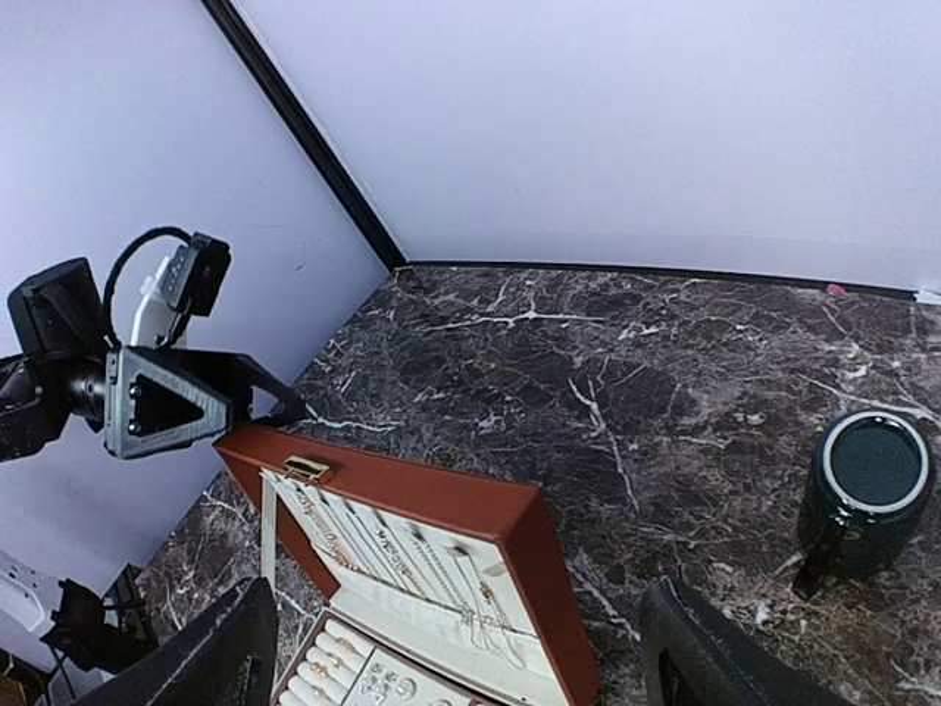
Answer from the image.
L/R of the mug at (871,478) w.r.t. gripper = right
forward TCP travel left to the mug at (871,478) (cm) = 10.1
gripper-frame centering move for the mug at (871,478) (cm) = right by 23.5 / down by 6.9
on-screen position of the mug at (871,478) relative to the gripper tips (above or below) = above
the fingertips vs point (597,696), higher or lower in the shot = higher
